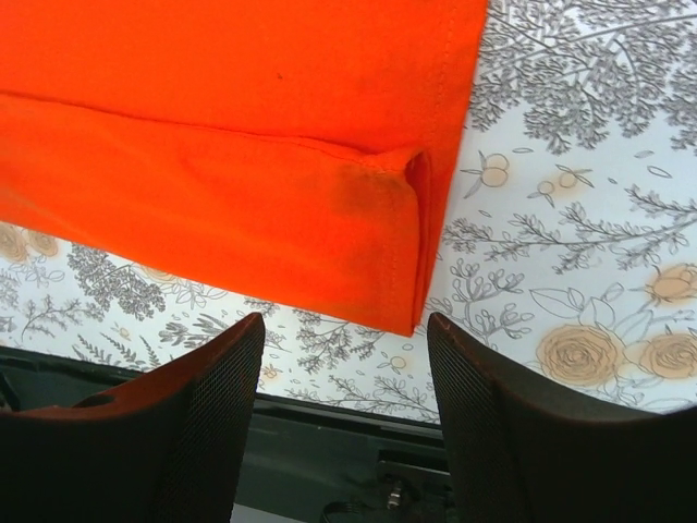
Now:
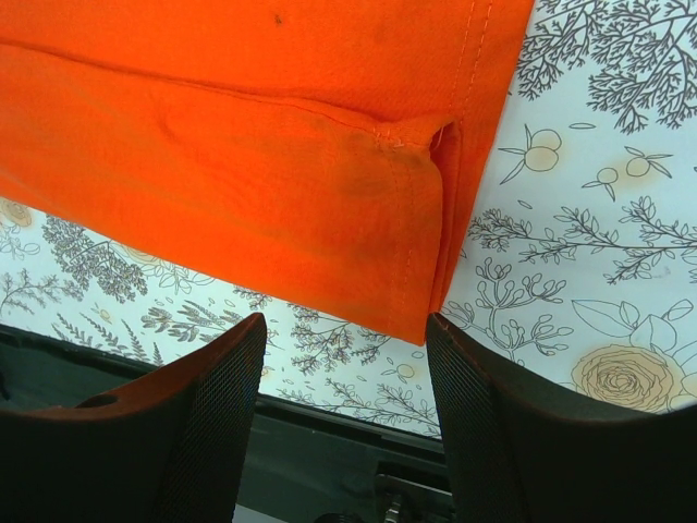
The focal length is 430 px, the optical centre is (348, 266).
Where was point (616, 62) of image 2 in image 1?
[542, 102]
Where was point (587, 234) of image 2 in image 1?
[535, 235]
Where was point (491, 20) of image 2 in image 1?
[447, 73]
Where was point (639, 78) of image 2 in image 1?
[560, 114]
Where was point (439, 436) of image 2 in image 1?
[433, 423]
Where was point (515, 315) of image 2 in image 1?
[486, 306]
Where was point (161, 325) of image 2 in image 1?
[178, 338]
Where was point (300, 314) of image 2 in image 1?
[304, 318]
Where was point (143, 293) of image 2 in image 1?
[161, 310]
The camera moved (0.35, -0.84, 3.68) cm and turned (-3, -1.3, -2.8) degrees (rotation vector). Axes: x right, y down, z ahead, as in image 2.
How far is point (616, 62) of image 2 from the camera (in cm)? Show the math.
Same point in image 1: (542, 102)
Lens distortion: small
Without the rotation = (542, 102) rotated by (3, 1.3, 2.8) degrees = (567, 84)
Parallax in x = 567 − 616 = -49 px
Pixels from centre = 567 − 348 = 219 px
Depth = (focal length × move right − pixels from centre × move ahead) ÷ parallax = (430 × 0.35 − 219 × 3.68) ÷ (-49) = (150.5 − 805.92) ÷ (-49) = -655.42 ÷ (-49) = 13.4 cm
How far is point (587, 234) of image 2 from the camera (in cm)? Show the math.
Same point in image 1: (535, 235)
Lens distortion: small
Without the rotation = (535, 235) rotated by (3, 1.3, 2.8) degrees = (549, 221)
Parallax in x = 549 − 587 = -38 px
Pixels from centre = 549 − 348 = 201 px
Depth = (focal length × move right − pixels from centre × move ahead) ÷ parallax = (430 × 0.35 − 201 × 3.68) ÷ (-38) = (150.5 − 739.68) ÷ (-38) = -589.18 ÷ (-38) = 15.5 cm
